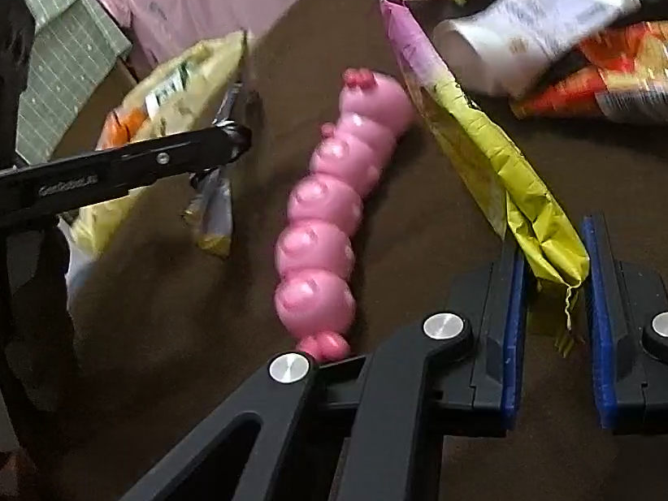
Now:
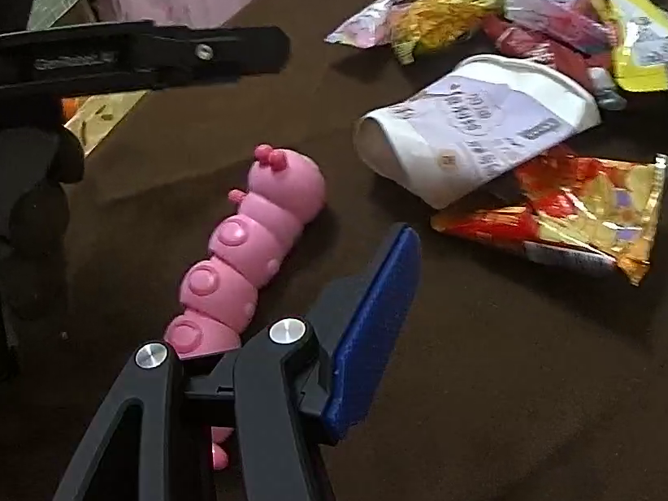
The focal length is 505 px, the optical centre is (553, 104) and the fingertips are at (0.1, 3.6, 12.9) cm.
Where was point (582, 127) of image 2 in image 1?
[625, 8]
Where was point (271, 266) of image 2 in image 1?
[372, 174]
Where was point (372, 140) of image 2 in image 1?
[452, 49]
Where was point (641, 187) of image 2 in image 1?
out of view
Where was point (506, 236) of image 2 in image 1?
[579, 96]
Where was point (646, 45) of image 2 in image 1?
out of view
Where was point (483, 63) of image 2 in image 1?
out of view
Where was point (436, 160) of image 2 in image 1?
[508, 47]
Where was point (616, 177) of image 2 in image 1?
[662, 34]
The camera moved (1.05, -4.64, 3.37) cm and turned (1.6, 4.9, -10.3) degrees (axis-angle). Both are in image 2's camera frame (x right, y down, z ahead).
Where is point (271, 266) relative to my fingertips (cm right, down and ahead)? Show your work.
Match in image 1: (372, 174)
Lens distortion: too large to triangulate
Depth by eye ≈ 17.7 cm
Right of the camera ≈ -11.7 cm
Down from the camera ≈ 6.7 cm
From the fingertips = (right, down, depth) - fingertips = (-11.7, 6.7, 17.7) - (0.1, 3.6, 12.9) = (-11.8, 3.1, 4.8) cm
Would the fingertips close on that exact spot? no
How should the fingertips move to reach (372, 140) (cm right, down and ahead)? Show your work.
Match in image 1: (452, 49)
Lens distortion: small
Without the rotation = (452, 49) rotated by (-1.6, -4.9, 10.3) degrees = (417, 41)
Shift in y = 41 - 140 = -99 px
Pixels from centre = 41 - 104 = -63 px
Depth = (focal length · move down - pixels from centre · move ahead) / shift = (505 · (-4.64) - (-63) · 3.37) / (-99) = (-2343.2 - (-212.31)) / (-99) = -2130.89 / (-99) = 21.5 cm
Right of the camera ≈ -8.1 cm
Down from the camera ≈ 1.6 cm
From the fingertips = (right, down, depth) - fingertips = (-8.1, 1.6, 21.5) - (0.1, 3.6, 12.9) = (-8.2, -2.0, 8.6) cm
Would the fingertips close on that exact spot? no
